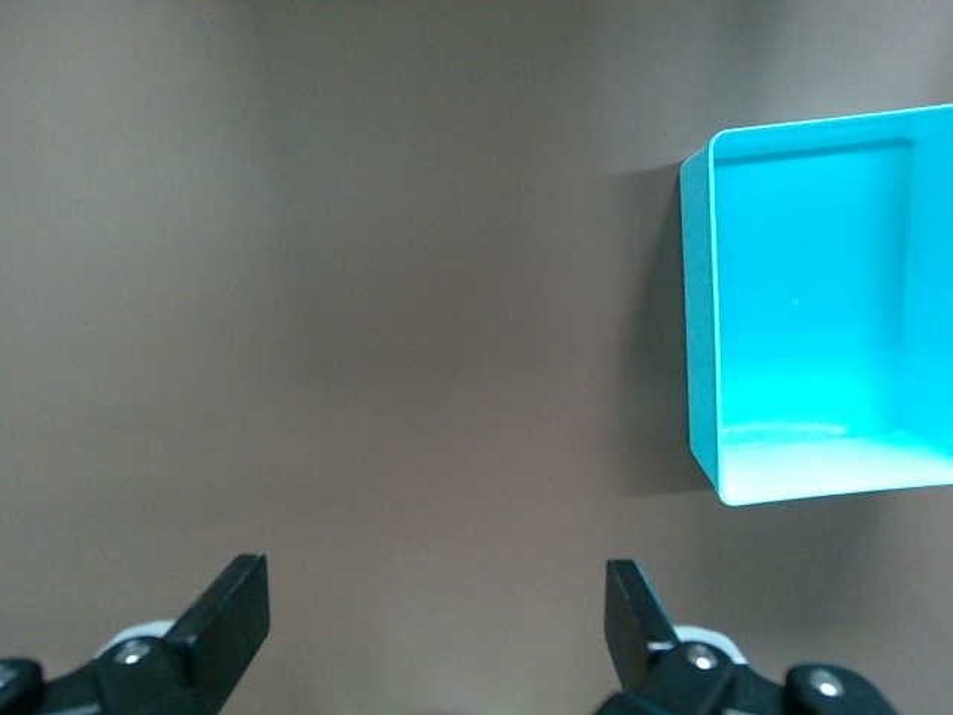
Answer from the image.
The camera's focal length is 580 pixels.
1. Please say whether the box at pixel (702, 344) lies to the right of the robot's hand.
Yes.
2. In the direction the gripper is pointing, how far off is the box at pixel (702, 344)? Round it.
Approx. 0.37 meters.
